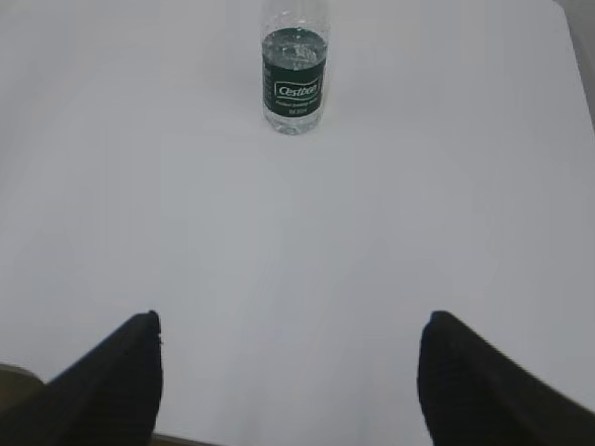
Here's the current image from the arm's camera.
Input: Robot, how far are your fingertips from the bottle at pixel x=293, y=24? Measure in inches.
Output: Approximately 13.5 in.
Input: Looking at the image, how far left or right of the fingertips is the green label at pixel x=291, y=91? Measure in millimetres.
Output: 10 mm right or so.
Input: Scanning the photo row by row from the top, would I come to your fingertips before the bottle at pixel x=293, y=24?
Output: No.
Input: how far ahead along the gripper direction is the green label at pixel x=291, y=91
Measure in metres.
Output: Roughly 0.356 m.
